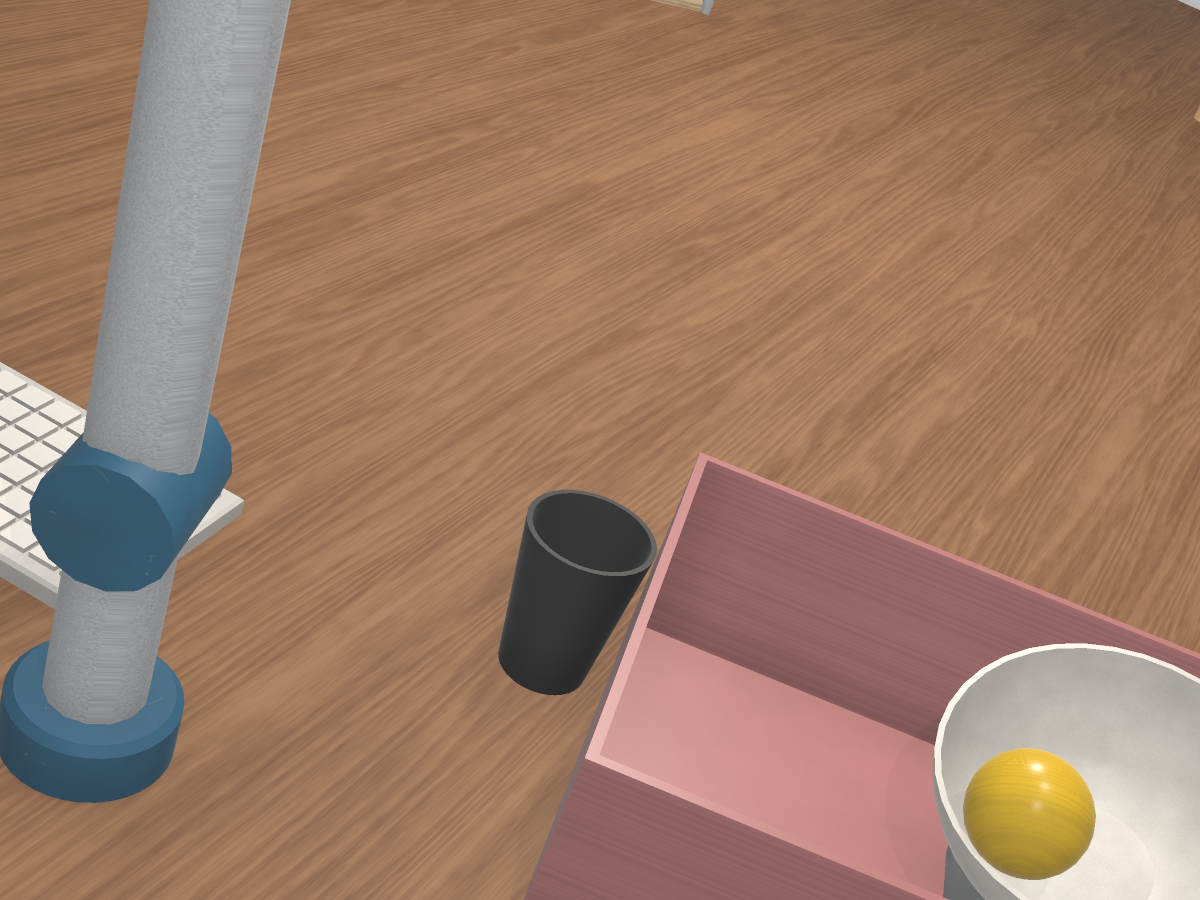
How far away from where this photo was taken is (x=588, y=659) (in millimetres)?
850

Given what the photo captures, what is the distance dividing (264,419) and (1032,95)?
55.87 inches

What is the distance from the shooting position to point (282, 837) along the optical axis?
0.725m

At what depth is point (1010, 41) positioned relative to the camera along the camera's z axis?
229.5 cm

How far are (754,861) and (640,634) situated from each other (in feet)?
0.387

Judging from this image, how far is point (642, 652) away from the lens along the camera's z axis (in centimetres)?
90.7

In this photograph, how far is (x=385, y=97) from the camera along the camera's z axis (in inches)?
56.93

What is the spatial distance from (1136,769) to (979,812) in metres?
0.155

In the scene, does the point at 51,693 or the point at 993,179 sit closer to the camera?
the point at 51,693

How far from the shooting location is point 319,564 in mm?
888

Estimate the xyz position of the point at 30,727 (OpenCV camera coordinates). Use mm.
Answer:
(-241, 117, 689)

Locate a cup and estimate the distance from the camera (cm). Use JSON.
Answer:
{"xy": [567, 594], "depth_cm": 81.2}

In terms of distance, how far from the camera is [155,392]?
1.998 feet

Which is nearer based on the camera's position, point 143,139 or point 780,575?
point 143,139

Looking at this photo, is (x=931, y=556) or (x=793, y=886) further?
(x=931, y=556)

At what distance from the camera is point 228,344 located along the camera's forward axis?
1.040m

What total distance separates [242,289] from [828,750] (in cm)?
50.4

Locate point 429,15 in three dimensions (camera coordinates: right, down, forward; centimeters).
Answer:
(-17.3, -44.1, 165.4)
